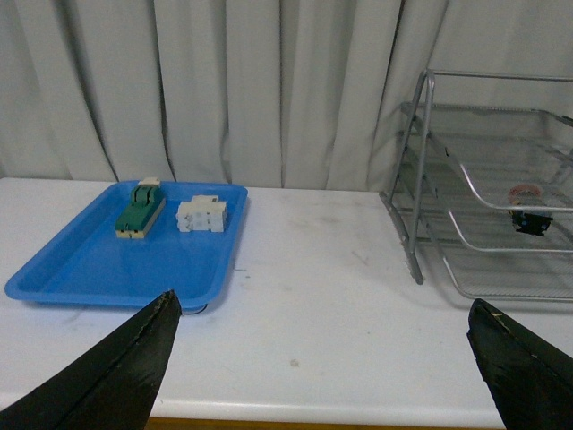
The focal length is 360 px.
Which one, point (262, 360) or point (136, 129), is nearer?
point (262, 360)

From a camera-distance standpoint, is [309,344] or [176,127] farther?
[176,127]

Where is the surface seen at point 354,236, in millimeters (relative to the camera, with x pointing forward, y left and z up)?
(600, -114, -28)

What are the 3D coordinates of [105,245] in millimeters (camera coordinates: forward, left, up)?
(558, 284, -40)

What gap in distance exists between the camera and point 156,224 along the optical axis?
613 mm

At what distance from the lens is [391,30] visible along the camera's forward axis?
1.817ft

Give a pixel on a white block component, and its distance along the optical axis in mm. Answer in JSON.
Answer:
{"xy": [202, 216], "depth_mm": 572}

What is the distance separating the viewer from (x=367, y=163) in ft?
2.273

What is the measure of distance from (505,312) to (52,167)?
2.752ft

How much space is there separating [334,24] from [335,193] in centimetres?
30.9

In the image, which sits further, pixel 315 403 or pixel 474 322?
pixel 315 403

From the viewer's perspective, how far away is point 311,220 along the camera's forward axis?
2.105 feet

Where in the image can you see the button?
(529,211)

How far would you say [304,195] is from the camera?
0.724m

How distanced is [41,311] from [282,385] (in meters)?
0.319

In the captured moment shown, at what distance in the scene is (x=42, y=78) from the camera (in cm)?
60.7

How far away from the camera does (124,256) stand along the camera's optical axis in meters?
0.535

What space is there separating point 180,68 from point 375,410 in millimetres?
572

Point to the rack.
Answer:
(500, 197)

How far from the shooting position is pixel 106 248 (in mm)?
551
